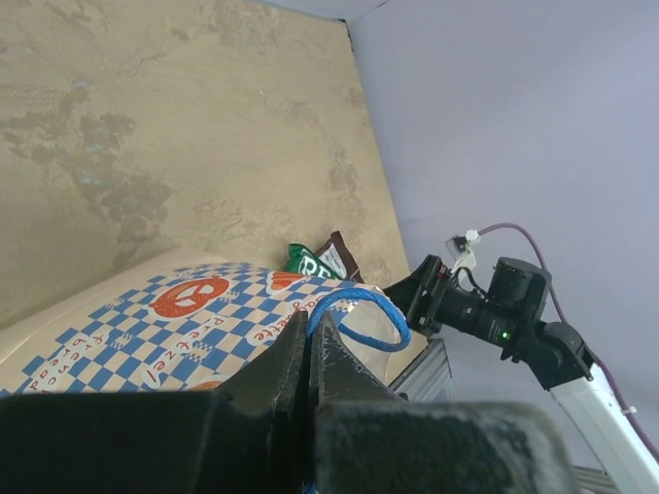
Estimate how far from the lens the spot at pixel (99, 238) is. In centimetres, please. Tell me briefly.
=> Depth: 41.6 centimeters.
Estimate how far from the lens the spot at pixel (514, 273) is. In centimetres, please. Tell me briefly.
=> Depth: 52.5 centimeters.
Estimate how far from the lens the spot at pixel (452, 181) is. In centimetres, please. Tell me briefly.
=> Depth: 81.4 centimeters.
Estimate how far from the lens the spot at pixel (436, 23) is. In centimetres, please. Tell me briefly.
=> Depth: 76.0 centimeters.
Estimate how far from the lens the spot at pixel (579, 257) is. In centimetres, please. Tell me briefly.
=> Depth: 71.1 centimeters.
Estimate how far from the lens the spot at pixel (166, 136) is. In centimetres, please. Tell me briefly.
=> Depth: 48.7 centimeters.
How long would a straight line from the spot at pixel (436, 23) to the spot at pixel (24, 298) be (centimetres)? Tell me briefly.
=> Straight line: 78.6 centimeters.
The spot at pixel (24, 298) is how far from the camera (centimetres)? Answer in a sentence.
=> I'd estimate 36.2 centimeters.
